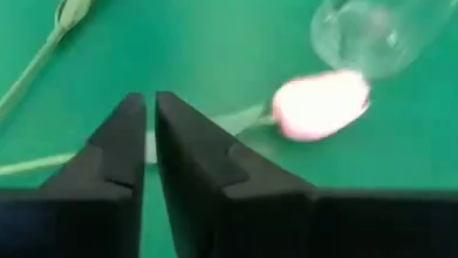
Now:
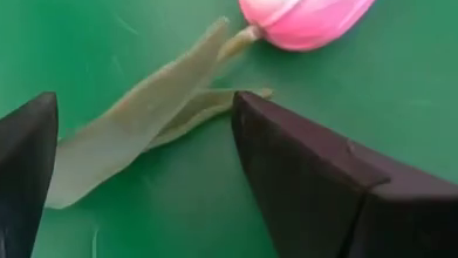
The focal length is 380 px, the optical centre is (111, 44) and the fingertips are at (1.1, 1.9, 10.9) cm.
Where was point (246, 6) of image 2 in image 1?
[277, 104]
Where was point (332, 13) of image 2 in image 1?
[318, 125]
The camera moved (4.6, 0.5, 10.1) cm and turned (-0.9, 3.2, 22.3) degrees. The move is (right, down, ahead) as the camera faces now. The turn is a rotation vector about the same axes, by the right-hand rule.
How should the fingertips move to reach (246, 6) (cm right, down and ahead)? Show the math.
In image 1: (277, 104)
Lens distortion: small, but the point shifts too little to triangulate reliably
Depth by eye ≈ 11.3 cm
Right of the camera = (x − centre x) × depth / focal length = (246 − 111) × 11.3 / 380 = 4.0 cm
Down from the camera = (y − centre y) × depth / focal length = (6 − 44) × 11.3 / 380 = -1.1 cm
Offset = (right, down, depth) − fingertips = (4.0, -1.1, 11.3) − (1.1, 1.9, 10.9) = (2.9, -3.0, 0.4) cm
Between the fingers? no
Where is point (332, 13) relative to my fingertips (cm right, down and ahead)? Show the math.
In image 1: (318, 125)
Lens distortion: small, but the point shifts too little to triangulate reliably
Depth by eye ≈ 10.4 cm
Right of the camera = (x − centre x) × depth / focal length = (332 − 111) × 10.4 / 380 = 6.0 cm
Down from the camera = (y − centre y) × depth / focal length = (13 − 44) × 10.4 / 380 = -0.8 cm
Offset = (right, down, depth) − fingertips = (6.0, -0.8, 10.4) − (1.1, 1.9, 10.9) = (4.9, -2.7, -0.5) cm
Between the fingers? no
